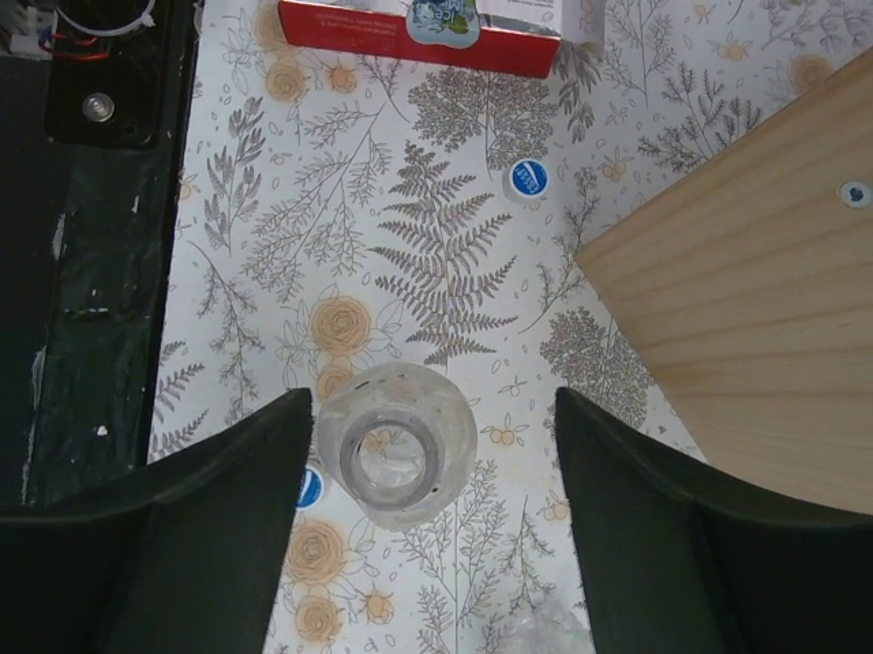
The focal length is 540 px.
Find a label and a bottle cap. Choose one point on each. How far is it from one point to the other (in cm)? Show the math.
Label: pixel (434, 21), depth ≈ 34.7 cm
Bottle cap: pixel (525, 177), depth ≈ 36.5 cm
Gap across the image ≈ 11.6 cm
Depth gap = 36.5 − 34.7 = 1.8 cm
Straight-line distance = √(gap across the image² + depth gap²) = √(11.6² + 1.8²) = 11.7 cm
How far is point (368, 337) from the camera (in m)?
0.36
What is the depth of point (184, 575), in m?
0.08
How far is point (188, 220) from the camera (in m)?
0.35
